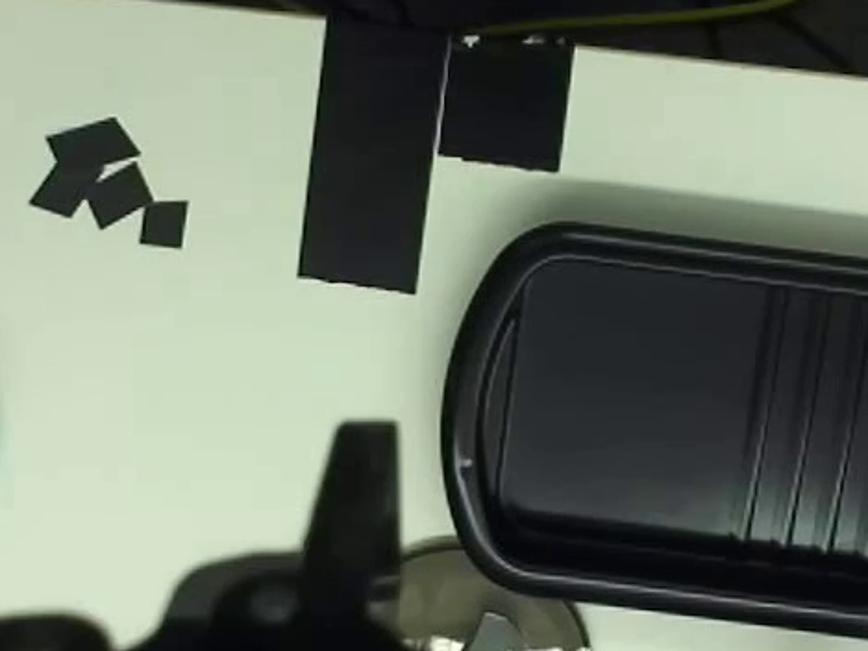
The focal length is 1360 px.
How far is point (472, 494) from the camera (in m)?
0.54
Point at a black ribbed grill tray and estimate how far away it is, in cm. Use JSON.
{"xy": [767, 417], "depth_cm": 55.6}
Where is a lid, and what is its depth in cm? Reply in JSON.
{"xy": [491, 631], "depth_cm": 58.1}
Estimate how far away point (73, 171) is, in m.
0.56
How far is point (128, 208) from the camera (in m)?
0.56
